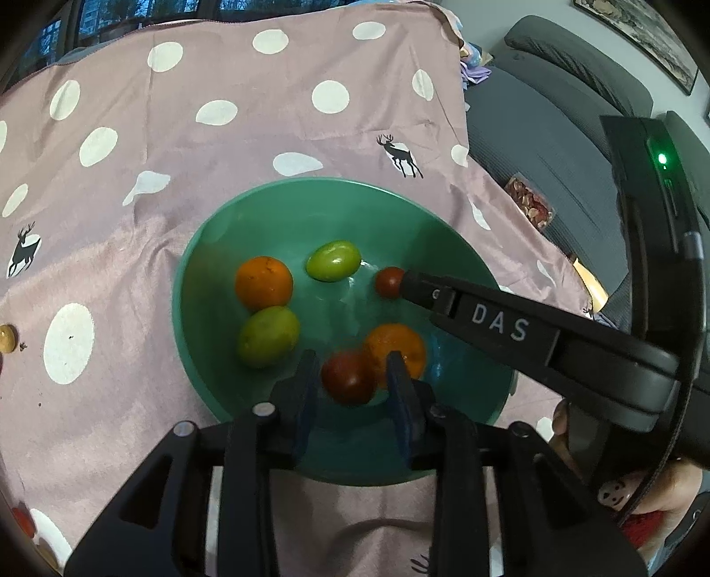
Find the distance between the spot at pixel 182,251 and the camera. 174 millimetres.
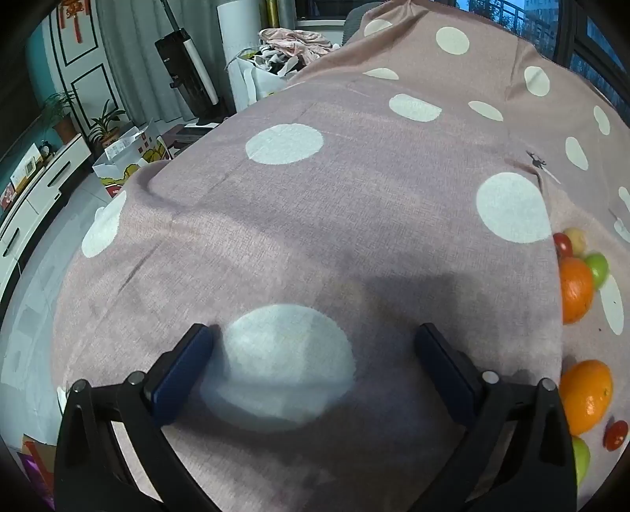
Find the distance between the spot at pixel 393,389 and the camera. 87 millimetres.
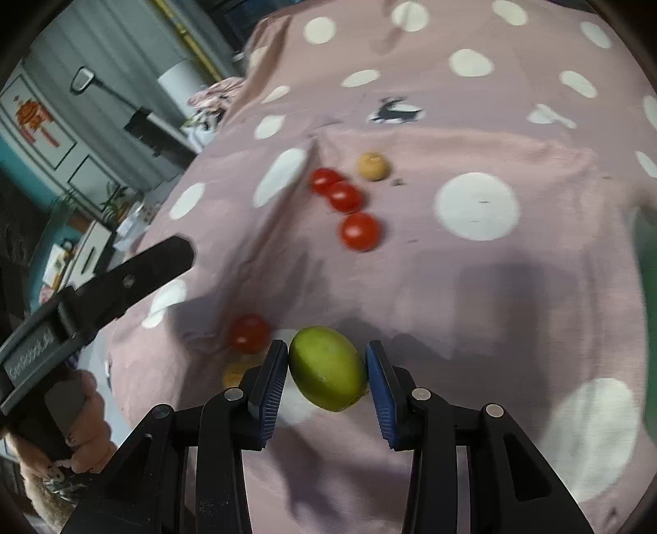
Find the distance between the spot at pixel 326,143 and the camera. 223 millimetres.
